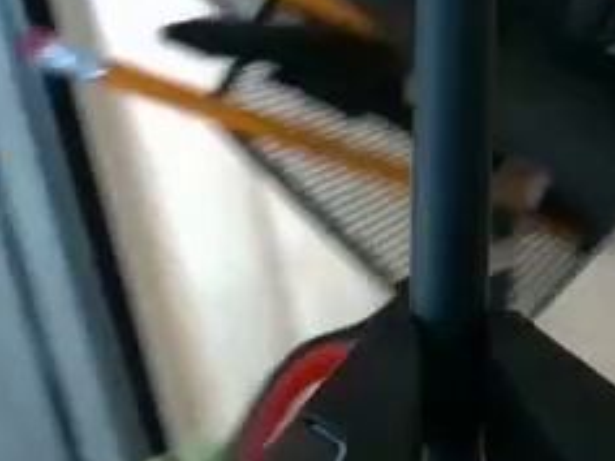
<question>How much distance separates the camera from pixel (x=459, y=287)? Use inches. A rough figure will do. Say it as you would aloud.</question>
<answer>Four inches.</answer>
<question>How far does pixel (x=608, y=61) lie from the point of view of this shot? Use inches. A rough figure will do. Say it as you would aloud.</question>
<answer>Ten inches.</answer>
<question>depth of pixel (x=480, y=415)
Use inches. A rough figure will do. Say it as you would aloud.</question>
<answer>Four inches.</answer>
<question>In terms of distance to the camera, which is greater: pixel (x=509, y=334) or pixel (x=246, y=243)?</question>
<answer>Pixel (x=246, y=243).</answer>
